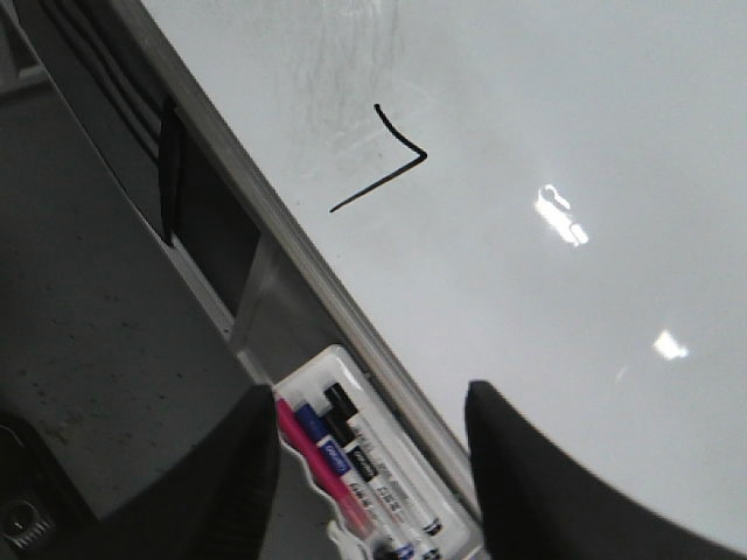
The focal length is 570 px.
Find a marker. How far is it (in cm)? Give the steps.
Position in the image: (388, 466)
Endpoints: (330, 386), (437, 533)
Apparent size = √((437 − 330)² + (533 − 386)²) = 182 px
Physical size ≈ 14.6 cm
Distance = focal length × physical size ÷ apparent size = 570 × 14.6 ÷ 182 = 45.7 cm
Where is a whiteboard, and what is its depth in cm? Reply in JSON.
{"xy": [553, 259], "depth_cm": 30.4}
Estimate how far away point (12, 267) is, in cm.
112.0
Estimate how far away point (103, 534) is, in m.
0.066
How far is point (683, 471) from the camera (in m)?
0.291
